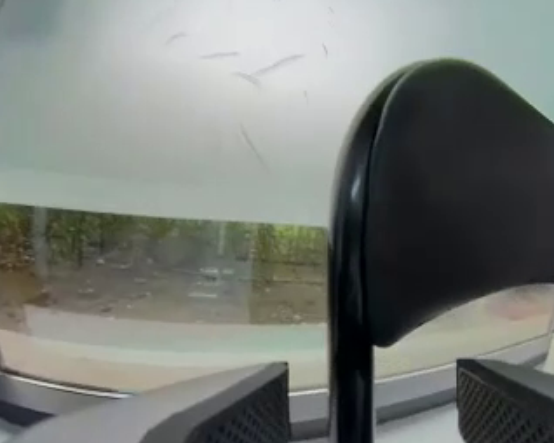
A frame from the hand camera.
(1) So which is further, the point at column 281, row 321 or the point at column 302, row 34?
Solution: I think the point at column 281, row 321.
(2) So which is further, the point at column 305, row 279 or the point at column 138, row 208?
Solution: I think the point at column 305, row 279.
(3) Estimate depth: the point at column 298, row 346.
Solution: The depth is 43.9cm.
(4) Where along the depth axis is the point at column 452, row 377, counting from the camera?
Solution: Depth: 43.4cm.
